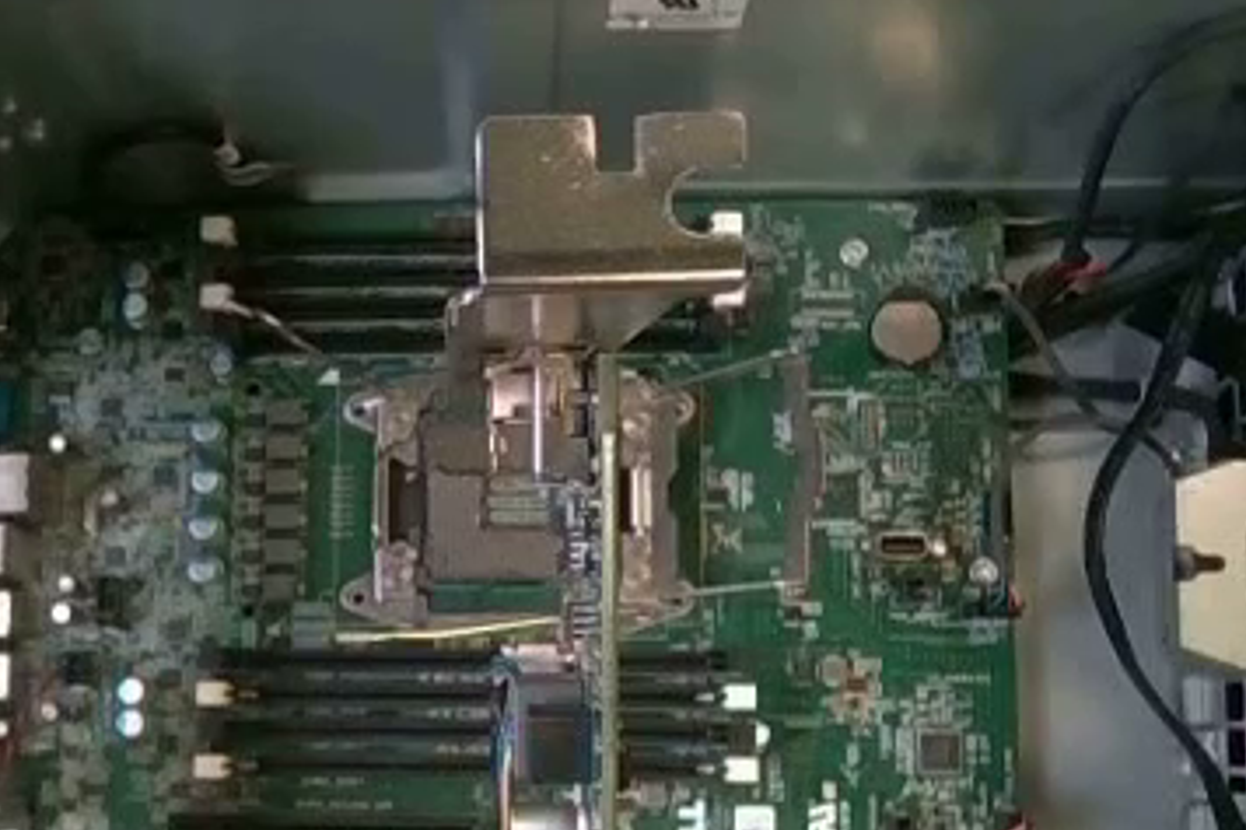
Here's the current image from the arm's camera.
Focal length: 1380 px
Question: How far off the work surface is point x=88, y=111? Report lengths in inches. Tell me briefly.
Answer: It's 2.9 inches up.

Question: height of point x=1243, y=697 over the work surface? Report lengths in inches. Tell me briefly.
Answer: It's 0.7 inches up.

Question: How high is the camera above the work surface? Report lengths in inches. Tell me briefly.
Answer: The camera is at 16.1 inches.

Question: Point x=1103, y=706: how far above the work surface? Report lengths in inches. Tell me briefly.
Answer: Its height is 0.0 inches.

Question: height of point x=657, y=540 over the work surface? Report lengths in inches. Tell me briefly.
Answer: Its height is 0.6 inches.

